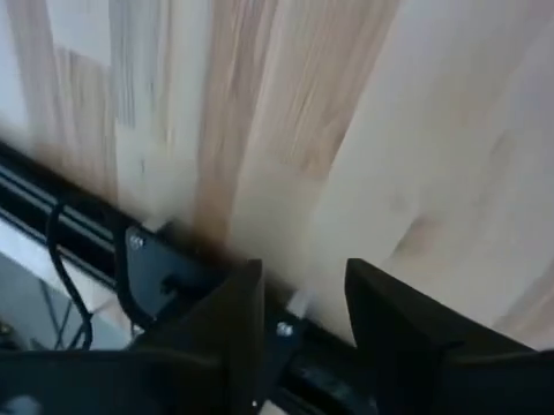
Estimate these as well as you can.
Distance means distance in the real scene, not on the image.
Give me the direct distance from the spot at (407, 91) to the spot at (181, 244).
Answer: 17.7 cm
Give me the direct distance from the spot at (208, 150) to the spot at (134, 209).
Answer: 9.2 cm
Where along the depth axis is the spot at (407, 91), counting from the camera?
Answer: 14.1 cm
